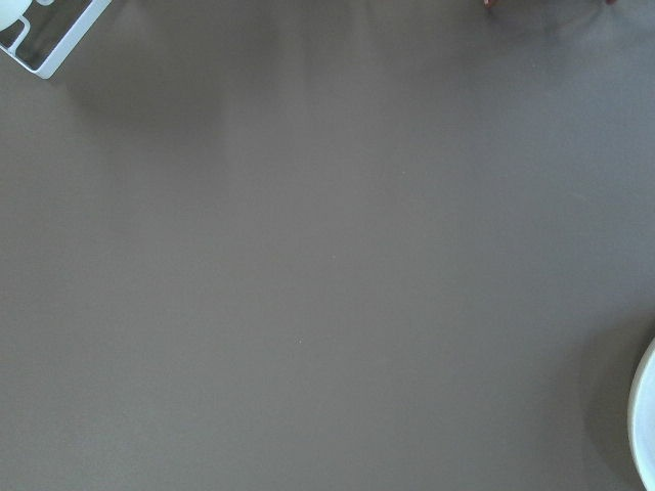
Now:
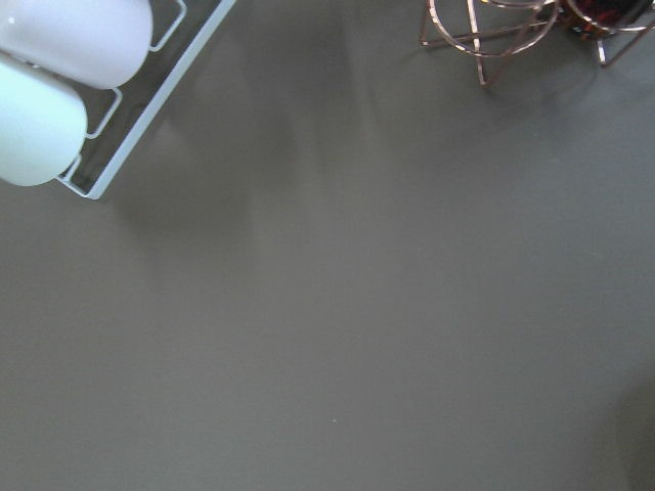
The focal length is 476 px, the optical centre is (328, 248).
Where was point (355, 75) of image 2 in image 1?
out of view
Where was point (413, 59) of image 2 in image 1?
out of view
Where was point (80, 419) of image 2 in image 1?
out of view
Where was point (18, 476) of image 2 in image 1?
out of view
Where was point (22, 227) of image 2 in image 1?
out of view
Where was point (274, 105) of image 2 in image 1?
out of view
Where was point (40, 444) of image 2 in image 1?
out of view
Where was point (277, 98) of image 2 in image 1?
out of view
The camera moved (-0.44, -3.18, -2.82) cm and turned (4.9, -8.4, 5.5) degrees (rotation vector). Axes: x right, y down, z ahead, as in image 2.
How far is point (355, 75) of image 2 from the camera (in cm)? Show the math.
In image 1: out of view, so can't triangulate
Estimated depth ≈ 39.2 cm
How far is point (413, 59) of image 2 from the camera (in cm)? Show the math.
In image 1: out of view, so can't triangulate
Estimated depth ≈ 38.7 cm
